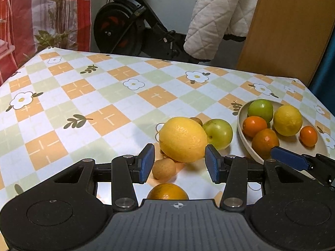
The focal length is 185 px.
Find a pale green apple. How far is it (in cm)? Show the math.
Position in the image: (219, 132)
Endpoints: (214, 119), (225, 148)
Size in the image = √((225 - 214)² + (148 - 119)²) = 31 px
Real size ≈ 4.3 cm
Distance from the camera = focal length × real size / size in the image = 185 × 4.3 / 31 = 25.7 cm
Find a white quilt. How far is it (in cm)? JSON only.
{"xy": [220, 12], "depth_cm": 71.3}
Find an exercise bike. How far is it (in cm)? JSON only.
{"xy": [131, 19], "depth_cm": 106.1}
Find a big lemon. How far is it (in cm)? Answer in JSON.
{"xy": [182, 139], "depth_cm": 21.1}
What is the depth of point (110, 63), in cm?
42.0
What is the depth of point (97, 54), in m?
0.45
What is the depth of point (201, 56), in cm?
84.6
